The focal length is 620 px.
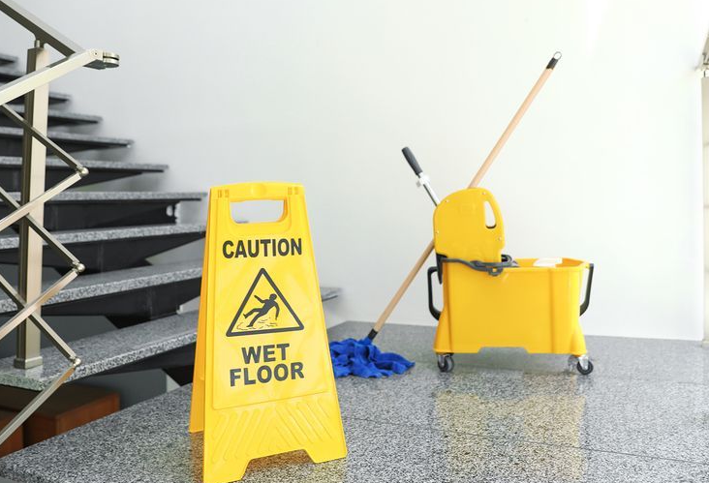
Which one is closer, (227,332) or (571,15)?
(227,332)

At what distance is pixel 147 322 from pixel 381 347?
89 centimetres

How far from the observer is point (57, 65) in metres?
1.37

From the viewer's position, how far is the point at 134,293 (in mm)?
2313

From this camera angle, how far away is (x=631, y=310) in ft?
8.35

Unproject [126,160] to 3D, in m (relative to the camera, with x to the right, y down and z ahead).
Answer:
(-1.29, -0.46, 3.61)

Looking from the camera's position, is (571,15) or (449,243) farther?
(571,15)

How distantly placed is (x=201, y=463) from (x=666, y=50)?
227cm

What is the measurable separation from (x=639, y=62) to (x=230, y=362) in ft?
6.77

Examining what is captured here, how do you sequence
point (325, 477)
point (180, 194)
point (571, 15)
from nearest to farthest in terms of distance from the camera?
point (325, 477) < point (571, 15) < point (180, 194)

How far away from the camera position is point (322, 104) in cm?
308

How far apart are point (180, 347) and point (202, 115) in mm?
1648

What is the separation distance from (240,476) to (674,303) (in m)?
1.93

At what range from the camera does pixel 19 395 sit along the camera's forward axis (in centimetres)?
277

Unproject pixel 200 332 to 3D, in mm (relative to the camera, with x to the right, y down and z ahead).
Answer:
(-348, 205, 1434)

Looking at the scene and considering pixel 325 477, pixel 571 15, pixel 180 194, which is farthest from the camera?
pixel 180 194

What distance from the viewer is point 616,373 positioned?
2.05 meters

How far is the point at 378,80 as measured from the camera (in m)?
2.96

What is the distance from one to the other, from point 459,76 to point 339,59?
616mm

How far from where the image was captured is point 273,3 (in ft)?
10.4

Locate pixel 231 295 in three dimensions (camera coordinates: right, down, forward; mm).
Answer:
(-271, 120, 1404)

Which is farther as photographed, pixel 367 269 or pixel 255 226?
pixel 367 269

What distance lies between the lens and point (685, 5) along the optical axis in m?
2.39
